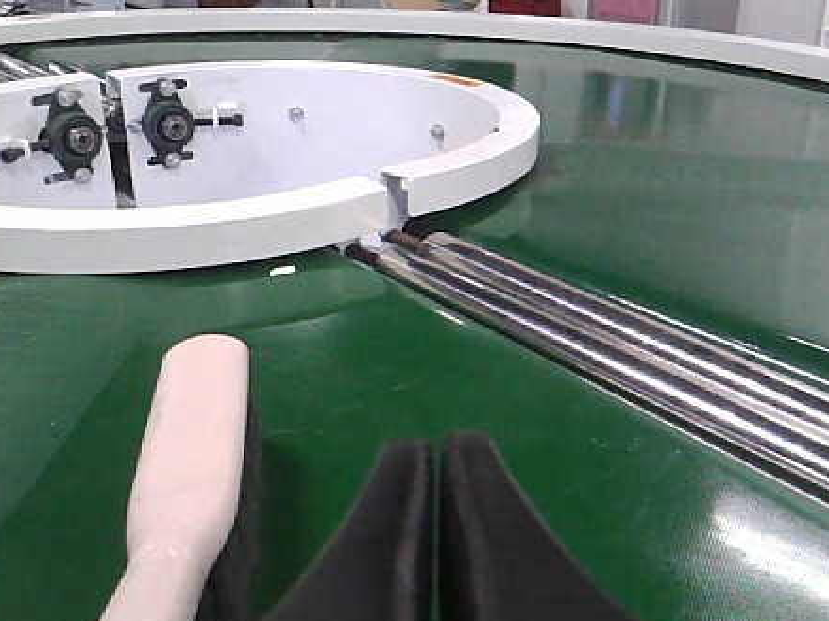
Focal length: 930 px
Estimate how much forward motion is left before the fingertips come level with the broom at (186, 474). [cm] 17.7
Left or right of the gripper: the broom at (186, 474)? left
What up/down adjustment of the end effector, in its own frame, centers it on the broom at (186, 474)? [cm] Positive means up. -11.2
